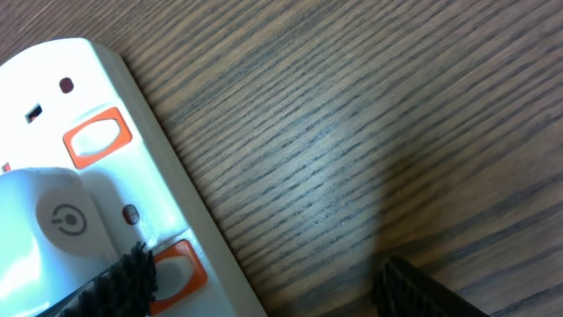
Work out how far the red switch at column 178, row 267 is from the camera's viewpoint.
10.3 centimeters

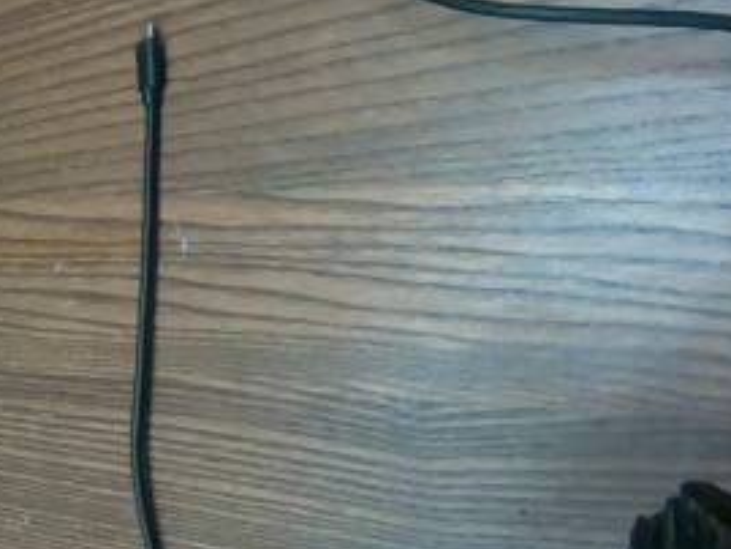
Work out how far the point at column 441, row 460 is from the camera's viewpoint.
30.8 centimeters

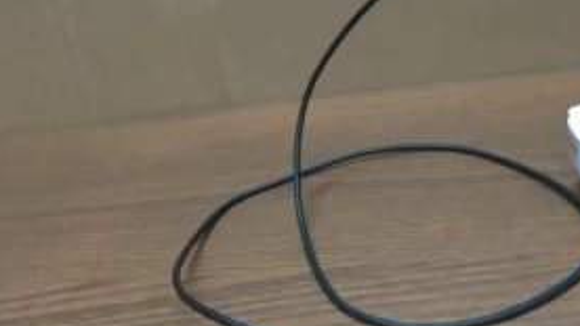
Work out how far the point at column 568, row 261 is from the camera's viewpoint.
38.3 centimeters

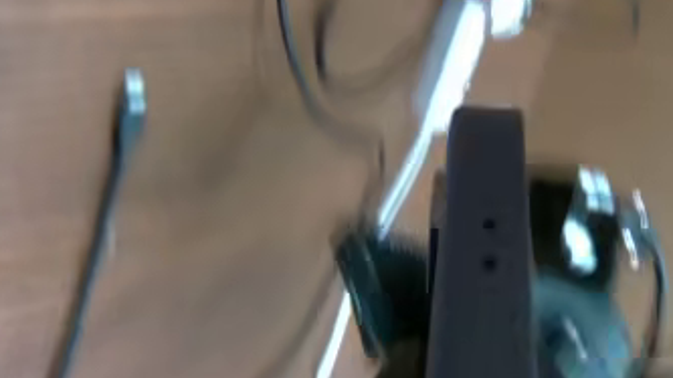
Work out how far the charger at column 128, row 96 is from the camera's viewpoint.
31.7 centimeters

